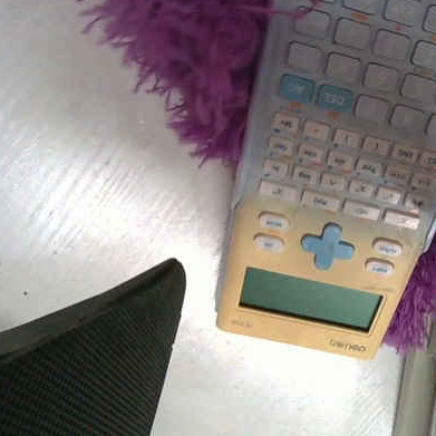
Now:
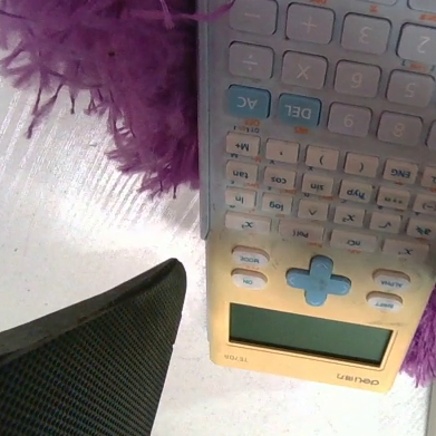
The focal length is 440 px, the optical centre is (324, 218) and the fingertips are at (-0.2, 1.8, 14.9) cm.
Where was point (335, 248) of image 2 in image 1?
[345, 216]
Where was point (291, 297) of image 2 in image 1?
[302, 260]
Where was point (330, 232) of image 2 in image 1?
[344, 201]
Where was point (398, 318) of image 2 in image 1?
[389, 283]
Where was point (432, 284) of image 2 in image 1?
[418, 253]
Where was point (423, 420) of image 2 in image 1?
[395, 396]
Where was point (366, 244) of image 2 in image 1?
[371, 213]
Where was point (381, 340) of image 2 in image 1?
[372, 306]
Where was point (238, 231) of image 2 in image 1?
[268, 197]
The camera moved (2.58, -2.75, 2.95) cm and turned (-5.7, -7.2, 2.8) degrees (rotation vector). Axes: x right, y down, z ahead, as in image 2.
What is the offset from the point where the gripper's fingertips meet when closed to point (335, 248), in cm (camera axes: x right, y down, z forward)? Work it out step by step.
Same point in image 1: (345, 216)
Lens distortion: small
Corrected for the turn = (345, 216) rotated by (5.7, 7.2, -2.8) degrees = (400, 169)
Shift in y = 169 - 248 = -79 px
Pixels from centre = 169 - 218 = -49 px
Depth = (focal length × move down - pixels from centre × move ahead) / shift = (440 × (-2.75) - (-49) × 2.95) / (-79) = (-1210 - (-144.55)) / (-79) = -1065.45 / (-79) = 13.5 cm
Right of the camera = (x - centre x) × depth / focal length = (335 - 324) × 13.5 / 440 = 0.3 cm
Down from the camera = (y - centre y) × depth / focal length = (248 - 218) × 13.5 / 440 = 0.9 cm
Offset = (right, down, depth) - fingertips = (0.3, 0.9, 13.5) - (-0.2, 1.8, 14.9) = (0.5, -0.9, -1.4) cm
Between the fingers? maybe
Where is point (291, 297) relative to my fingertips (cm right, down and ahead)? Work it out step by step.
Same point in image 1: (302, 260)
Lens distortion: small
Corrected for the turn = (302, 260) rotated by (5.7, 7.2, -2.8) degrees = (358, 216)
Shift in y = 216 - 297 = -81 px
Pixels from centre = 216 - 218 = -2 px
Depth = (focal length × move down - pixels from centre × move ahead) / shift = (440 × (-2.75) - (-2) × 2.95) / (-81) = (-1210 - (-5.9)) / (-81) = -1204.1 / (-81) = 14.9 cm
Right of the camera = (x - centre x) × depth / focal length = (291 - 324) × 14.9 / 440 = -1.1 cm
Down from the camera = (y - centre y) × depth / focal length = (297 - 218) × 14.9 / 440 = 2.7 cm
Offset = (right, down, depth) - fingertips = (-1.1, 2.7, 14.9) - (-0.2, 1.8, 14.9) = (-0.9, 0.9, 0.0) cm
Between the fingers? yes
